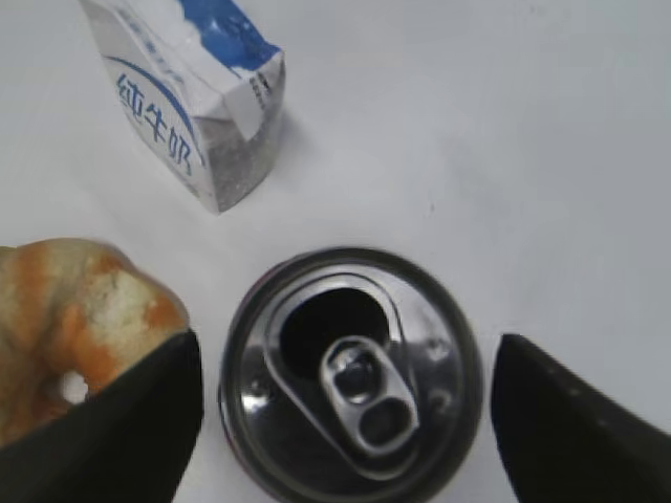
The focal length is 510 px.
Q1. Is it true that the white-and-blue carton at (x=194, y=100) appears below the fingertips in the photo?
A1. no

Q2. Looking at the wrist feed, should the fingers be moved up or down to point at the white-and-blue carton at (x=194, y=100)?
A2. up

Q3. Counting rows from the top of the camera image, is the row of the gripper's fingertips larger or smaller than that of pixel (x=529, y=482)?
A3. smaller

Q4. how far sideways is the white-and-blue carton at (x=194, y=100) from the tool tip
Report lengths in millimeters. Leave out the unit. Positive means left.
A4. +52

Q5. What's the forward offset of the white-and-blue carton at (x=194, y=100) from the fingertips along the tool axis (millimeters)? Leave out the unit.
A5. 81

